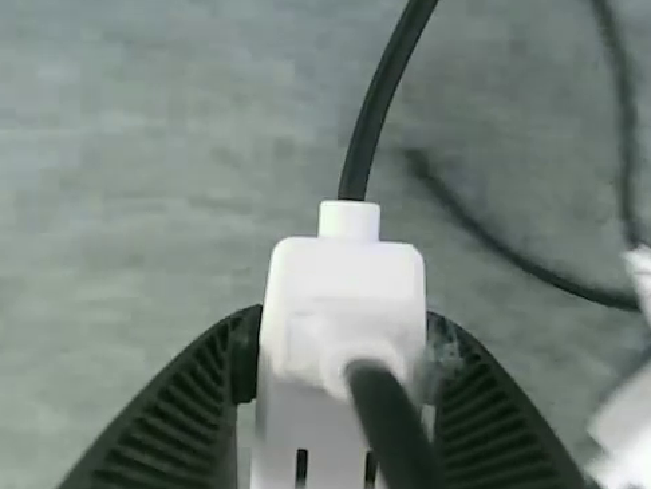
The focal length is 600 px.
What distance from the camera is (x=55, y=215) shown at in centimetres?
19.9

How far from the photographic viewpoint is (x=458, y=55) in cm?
18.9

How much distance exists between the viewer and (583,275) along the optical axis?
192mm

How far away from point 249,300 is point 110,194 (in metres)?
0.055

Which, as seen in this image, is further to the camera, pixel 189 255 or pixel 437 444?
pixel 189 255

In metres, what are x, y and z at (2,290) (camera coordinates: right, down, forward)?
(-0.102, 0.014, 0.202)

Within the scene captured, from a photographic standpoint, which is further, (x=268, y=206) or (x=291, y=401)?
(x=268, y=206)

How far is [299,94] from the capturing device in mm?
192

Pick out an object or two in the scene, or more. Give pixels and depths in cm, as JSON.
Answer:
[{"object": "white socket", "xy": [331, 312], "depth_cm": 11.2}]

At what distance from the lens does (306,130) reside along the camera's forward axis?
0.192m

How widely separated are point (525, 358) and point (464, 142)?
74 millimetres

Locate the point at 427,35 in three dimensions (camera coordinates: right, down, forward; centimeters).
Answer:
(3.2, -6.6, 18.9)

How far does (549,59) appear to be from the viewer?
0.188 m

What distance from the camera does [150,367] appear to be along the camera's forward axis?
20.2 cm

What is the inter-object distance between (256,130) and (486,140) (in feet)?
0.242

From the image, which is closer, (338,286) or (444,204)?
(338,286)

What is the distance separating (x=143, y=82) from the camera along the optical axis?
0.638 ft

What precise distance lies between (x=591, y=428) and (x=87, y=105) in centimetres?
19.3
